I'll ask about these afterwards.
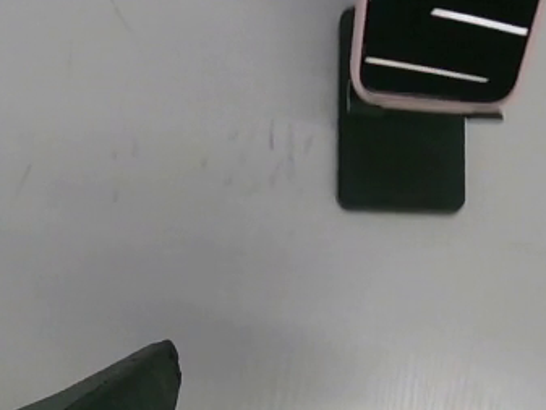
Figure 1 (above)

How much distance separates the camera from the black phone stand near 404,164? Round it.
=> ~0.35 m
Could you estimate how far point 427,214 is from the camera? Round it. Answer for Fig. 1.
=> ~0.35 m
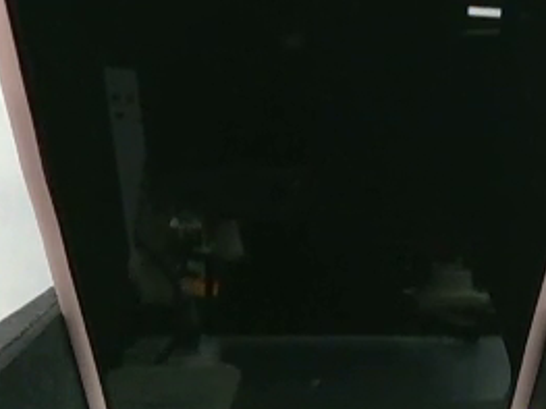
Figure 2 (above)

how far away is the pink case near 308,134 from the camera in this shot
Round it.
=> ~0.10 m
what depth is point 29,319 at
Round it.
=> ~0.12 m
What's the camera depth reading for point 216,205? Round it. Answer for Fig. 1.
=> ~0.35 m
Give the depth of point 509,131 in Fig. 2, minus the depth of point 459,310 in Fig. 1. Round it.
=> -0.23 m
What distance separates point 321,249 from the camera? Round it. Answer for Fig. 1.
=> ~0.34 m
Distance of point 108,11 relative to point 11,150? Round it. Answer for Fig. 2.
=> ~0.24 m
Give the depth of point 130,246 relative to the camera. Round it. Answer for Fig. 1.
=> ~0.35 m
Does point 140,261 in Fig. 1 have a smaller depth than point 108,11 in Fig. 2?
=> nope
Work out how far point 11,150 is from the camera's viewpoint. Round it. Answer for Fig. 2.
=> ~0.31 m
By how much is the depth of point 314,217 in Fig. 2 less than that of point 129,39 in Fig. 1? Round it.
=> 0.26 m
